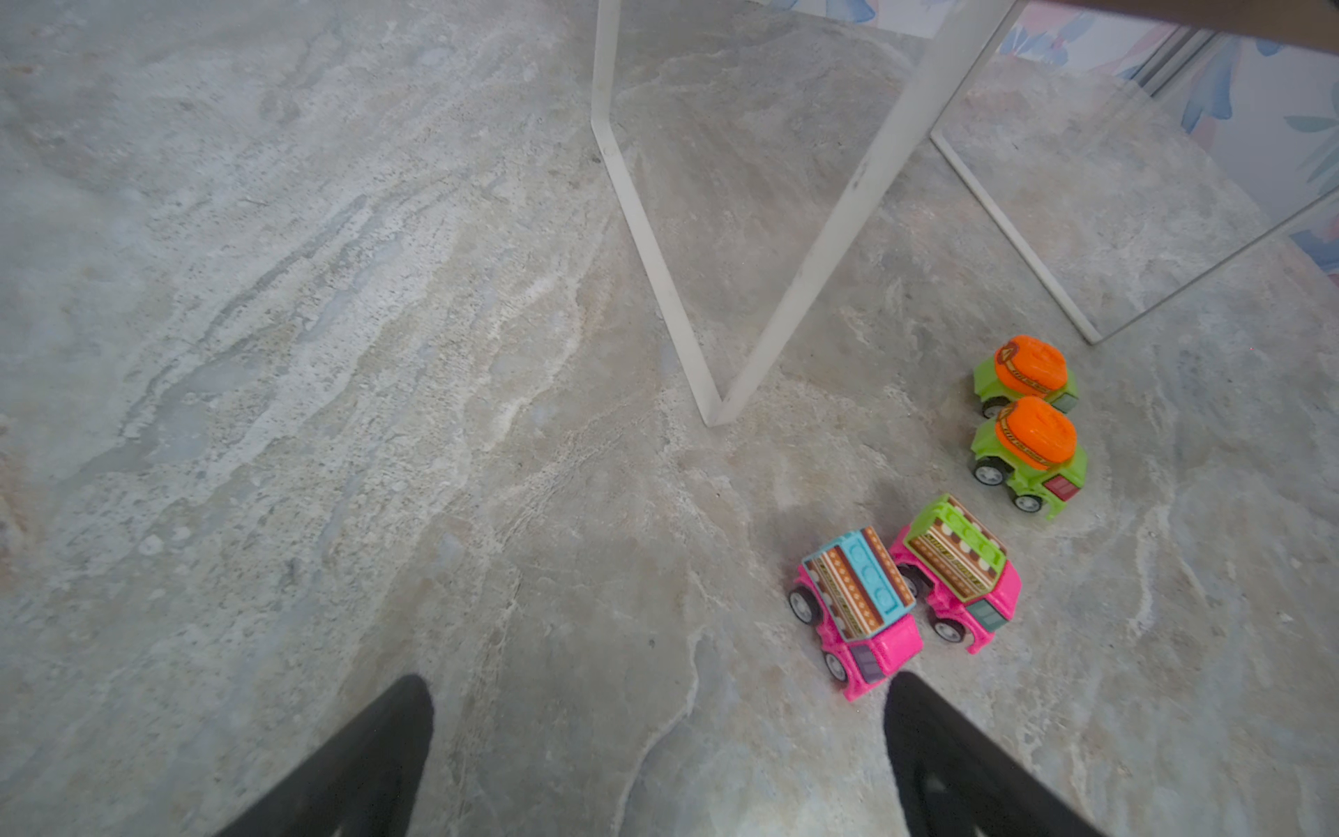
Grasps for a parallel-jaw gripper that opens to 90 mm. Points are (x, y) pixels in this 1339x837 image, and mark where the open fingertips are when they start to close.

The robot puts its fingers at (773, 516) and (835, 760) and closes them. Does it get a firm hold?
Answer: No

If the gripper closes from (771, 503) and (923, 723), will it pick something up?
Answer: Yes

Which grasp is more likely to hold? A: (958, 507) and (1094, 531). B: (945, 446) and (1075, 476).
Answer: B

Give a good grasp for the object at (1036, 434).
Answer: [[958, 399], [1079, 544]]

